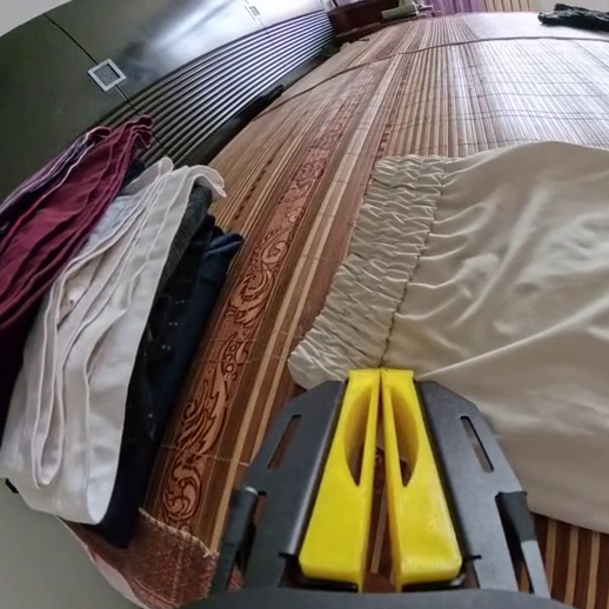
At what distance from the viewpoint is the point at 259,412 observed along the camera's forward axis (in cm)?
26.2

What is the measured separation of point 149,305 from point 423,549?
0.265 meters

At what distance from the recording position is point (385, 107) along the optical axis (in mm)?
568

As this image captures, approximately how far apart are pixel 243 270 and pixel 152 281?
14.3 centimetres

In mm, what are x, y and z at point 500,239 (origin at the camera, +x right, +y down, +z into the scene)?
(133, -51, 207)

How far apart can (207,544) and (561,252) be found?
0.334m

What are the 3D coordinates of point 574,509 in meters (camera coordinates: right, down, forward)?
(0.135, 0.100, 0.108)

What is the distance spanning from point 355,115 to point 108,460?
0.646m

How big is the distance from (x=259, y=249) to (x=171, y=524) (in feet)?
1.031

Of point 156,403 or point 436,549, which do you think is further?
point 156,403

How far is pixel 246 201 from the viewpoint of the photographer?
1.795 ft

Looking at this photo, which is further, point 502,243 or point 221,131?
point 221,131

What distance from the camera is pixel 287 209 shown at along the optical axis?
1.479 ft

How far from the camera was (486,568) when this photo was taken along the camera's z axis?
4.4cm

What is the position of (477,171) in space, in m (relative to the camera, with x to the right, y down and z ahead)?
(0.137, -0.119, 0.247)

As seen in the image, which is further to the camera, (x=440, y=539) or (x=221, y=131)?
(x=221, y=131)

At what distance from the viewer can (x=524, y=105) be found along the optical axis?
1.351 feet

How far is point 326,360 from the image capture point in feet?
0.724

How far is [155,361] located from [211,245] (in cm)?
16.9

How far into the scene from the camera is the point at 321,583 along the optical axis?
2.07 inches

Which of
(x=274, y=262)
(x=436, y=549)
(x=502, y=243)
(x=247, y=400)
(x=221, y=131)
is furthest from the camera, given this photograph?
(x=221, y=131)

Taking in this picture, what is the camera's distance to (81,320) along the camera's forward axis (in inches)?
8.82

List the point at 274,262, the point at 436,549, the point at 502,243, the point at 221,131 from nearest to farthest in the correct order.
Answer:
the point at 436,549
the point at 502,243
the point at 274,262
the point at 221,131
